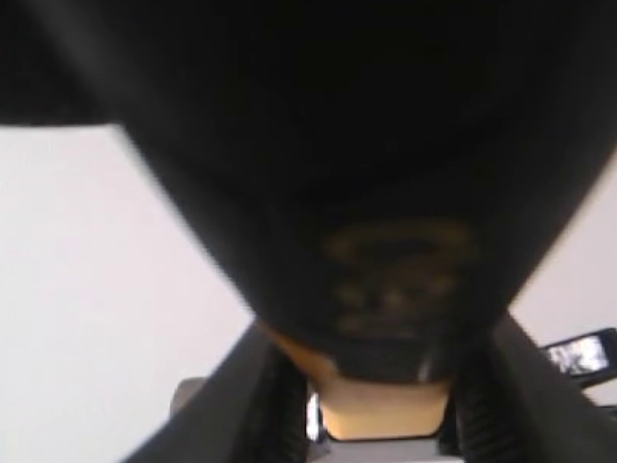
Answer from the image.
Q: Give the depth of the hammer at <374, 410> relative to the camera. Answer in metres. Digits only.
A: 0.105
Q: From this vantage point, how far off is the point at <144, 354>? Answer in metres. Digits only.
A: 0.459
Q: Could you estimate how far the point at <235, 449> is from the camera? Answer in metres. Digits only.
A: 0.079
Q: How far into the scene is the point at <579, 324>, counting from the camera? Answer in metres. Digits only.
A: 0.428
